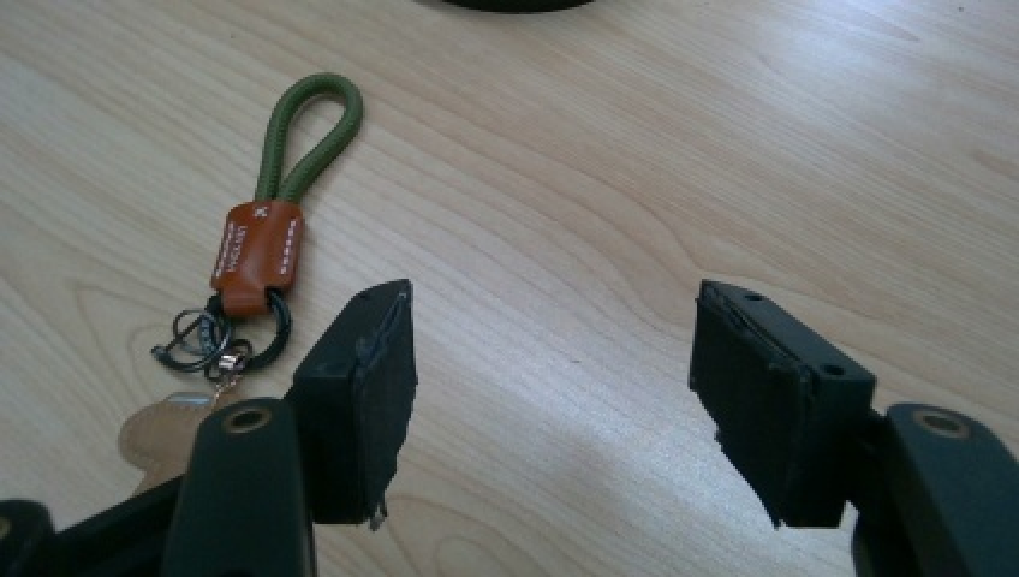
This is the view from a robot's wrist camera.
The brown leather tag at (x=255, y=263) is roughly 2.3 centimeters across.
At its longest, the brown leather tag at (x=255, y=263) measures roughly 3.9 centimeters.
